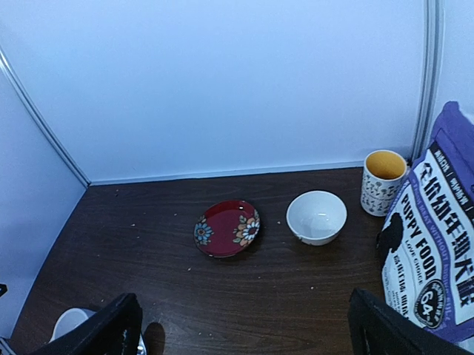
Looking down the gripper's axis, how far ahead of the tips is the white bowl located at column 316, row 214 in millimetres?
373

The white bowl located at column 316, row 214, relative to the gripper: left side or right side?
right

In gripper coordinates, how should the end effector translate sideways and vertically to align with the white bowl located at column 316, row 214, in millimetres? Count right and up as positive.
(157, -194)

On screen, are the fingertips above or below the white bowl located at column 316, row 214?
below

